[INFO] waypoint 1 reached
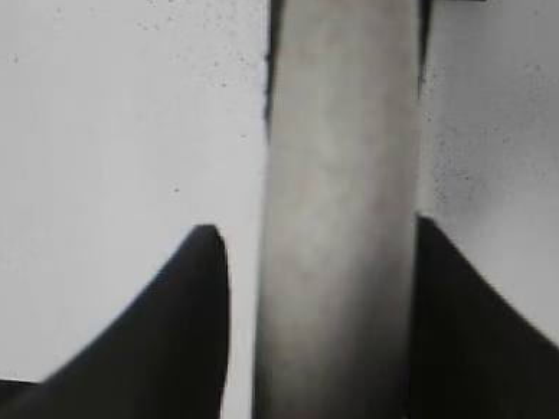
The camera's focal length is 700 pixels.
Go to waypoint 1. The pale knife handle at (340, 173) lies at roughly 0.069 m from the camera.
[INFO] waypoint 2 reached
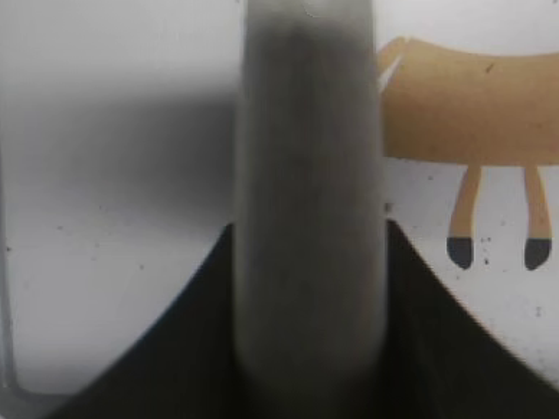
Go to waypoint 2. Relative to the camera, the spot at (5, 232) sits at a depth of 0.163 m.
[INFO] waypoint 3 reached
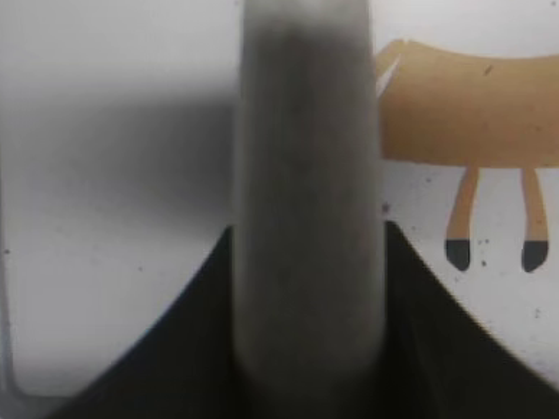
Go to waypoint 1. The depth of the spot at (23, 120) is 0.234 m.
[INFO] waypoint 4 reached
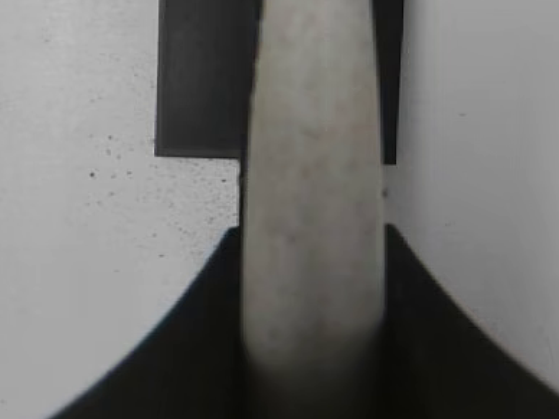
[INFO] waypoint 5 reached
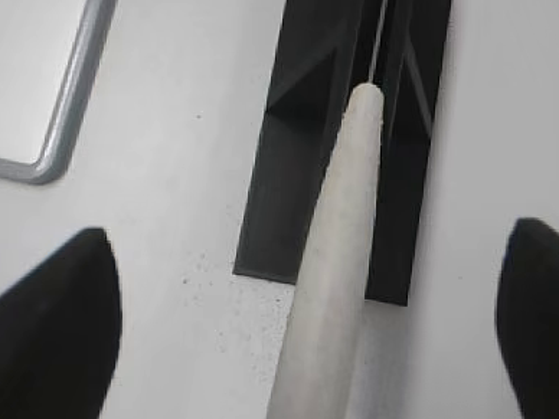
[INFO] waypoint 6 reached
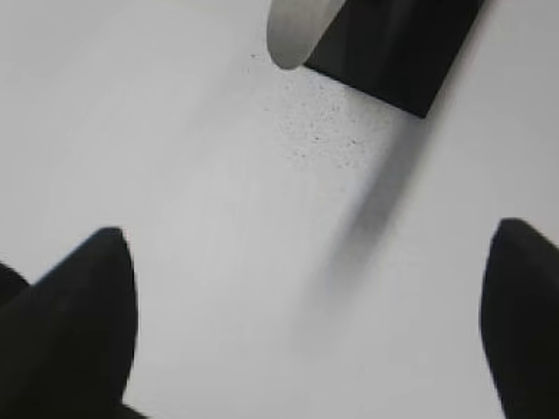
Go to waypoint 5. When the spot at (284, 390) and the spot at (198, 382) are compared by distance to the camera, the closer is the spot at (284, 390).
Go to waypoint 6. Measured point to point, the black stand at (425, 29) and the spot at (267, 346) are 0.184 m apart.
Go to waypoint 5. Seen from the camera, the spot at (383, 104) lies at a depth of 0.202 m.
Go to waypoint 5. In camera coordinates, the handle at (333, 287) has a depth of 0.180 m.
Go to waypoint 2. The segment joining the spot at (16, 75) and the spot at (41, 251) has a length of 0.039 m.
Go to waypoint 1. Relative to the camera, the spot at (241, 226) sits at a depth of 0.245 m.
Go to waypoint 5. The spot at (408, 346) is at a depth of 0.321 m.
